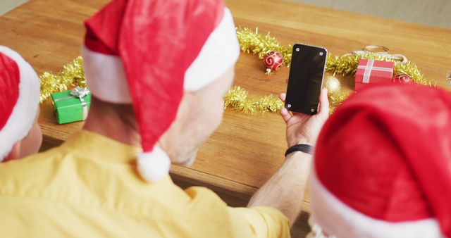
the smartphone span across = 0.08 m
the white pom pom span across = 0.06 m
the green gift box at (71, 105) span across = 0.09 m
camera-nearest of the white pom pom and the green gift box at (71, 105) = the white pom pom
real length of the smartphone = 0.15 m
